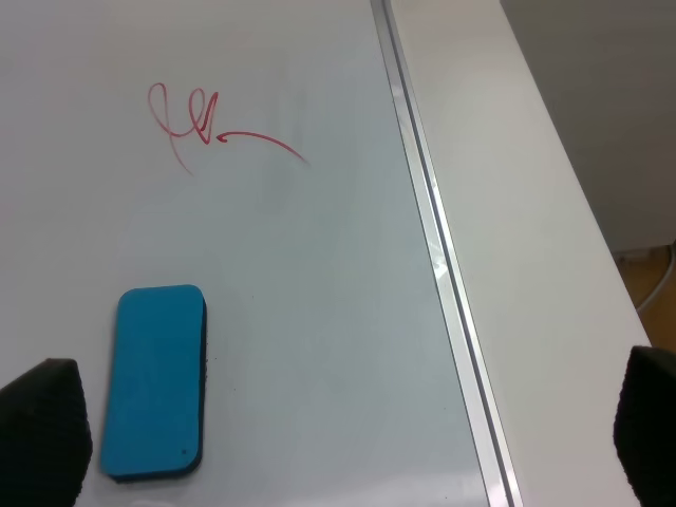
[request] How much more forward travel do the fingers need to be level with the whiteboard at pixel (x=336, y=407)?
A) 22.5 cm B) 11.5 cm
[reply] A
